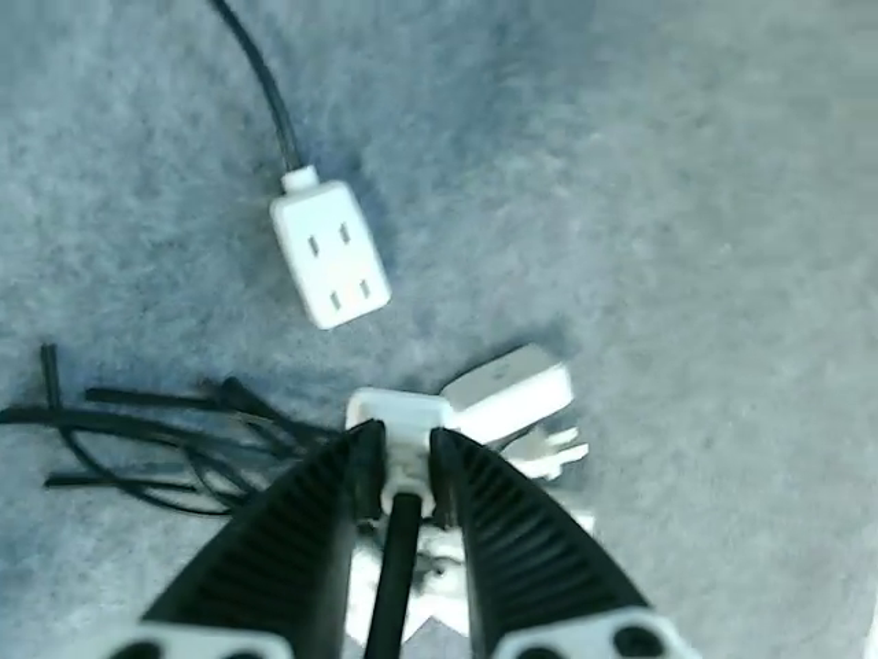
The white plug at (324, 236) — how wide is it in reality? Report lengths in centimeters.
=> 3.1 centimeters
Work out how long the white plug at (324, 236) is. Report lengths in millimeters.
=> 54 millimeters
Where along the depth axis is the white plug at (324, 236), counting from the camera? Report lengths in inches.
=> 8.4 inches
